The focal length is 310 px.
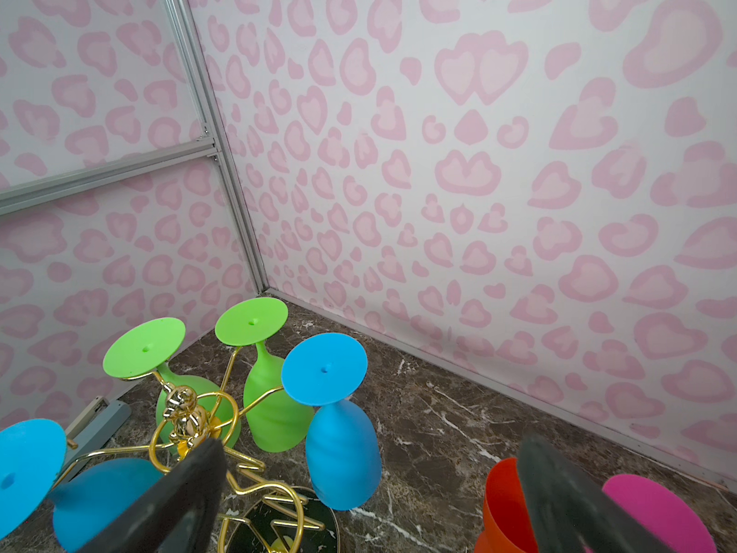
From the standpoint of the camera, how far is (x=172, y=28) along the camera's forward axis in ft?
2.080

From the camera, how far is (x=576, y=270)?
0.454m

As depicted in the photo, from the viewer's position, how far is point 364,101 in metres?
0.522

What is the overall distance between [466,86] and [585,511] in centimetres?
47.6

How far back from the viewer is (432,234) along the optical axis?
22.23 inches

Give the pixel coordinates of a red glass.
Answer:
[504,502]

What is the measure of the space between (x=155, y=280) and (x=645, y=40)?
91.7cm

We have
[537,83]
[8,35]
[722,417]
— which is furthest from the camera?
[8,35]

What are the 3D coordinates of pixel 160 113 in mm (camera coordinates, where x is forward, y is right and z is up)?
(656, -438, 322)

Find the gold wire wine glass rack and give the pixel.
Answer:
(188, 417)

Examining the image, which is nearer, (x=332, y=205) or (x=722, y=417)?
(x=722, y=417)

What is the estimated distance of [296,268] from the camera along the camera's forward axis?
0.846 metres

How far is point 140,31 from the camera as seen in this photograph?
0.598 metres

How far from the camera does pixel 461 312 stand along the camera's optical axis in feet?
1.984

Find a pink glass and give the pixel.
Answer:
(658, 512)

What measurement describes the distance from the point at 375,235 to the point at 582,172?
35.7 centimetres

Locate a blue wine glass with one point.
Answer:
(2, 478)

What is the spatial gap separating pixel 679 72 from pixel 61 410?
1.098 m

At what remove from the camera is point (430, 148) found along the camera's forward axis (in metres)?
0.496

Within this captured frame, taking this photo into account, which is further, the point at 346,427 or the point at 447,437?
the point at 447,437

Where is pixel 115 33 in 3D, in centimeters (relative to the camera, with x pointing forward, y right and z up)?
(57.1, -46.3, 41.7)
